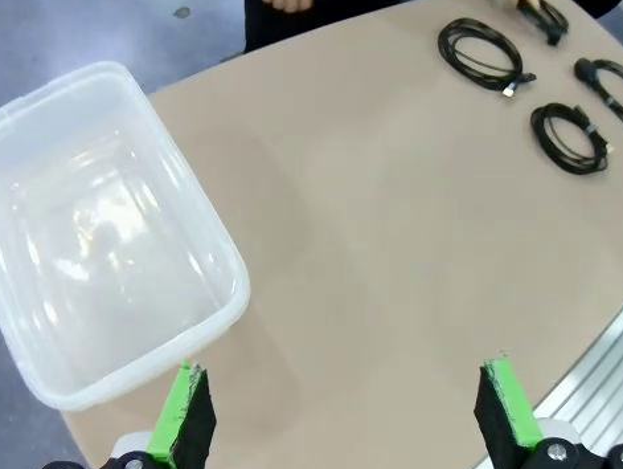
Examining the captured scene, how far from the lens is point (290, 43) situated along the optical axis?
68.4 cm

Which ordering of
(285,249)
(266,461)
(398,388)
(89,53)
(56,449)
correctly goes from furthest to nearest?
(89,53), (56,449), (285,249), (398,388), (266,461)

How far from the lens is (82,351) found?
1.429 feet

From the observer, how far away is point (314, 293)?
508 mm

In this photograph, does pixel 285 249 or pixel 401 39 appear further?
pixel 401 39

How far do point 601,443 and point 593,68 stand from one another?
655 mm

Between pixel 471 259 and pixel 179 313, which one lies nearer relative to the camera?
pixel 179 313

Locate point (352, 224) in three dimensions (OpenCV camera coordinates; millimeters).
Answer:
(47, -12, 553)

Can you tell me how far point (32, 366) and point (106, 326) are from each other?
4.63 inches

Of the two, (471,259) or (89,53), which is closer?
(471,259)

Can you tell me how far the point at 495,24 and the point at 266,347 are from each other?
0.707 m

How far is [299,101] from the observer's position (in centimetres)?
63.0

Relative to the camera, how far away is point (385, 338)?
1.617 feet

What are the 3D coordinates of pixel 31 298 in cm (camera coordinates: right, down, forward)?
(-29.1, 6.3, 43.4)

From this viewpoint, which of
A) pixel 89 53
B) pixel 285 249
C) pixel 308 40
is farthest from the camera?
pixel 89 53

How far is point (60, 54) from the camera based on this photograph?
182.7 cm

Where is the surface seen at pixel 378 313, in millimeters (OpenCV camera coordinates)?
(72, 84, 506)

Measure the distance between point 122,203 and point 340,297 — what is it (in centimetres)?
26.8

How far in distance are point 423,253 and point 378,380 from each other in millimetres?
160

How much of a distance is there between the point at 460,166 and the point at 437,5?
369mm

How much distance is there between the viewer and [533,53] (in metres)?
0.764

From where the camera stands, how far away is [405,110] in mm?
647

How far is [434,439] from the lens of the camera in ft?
1.469
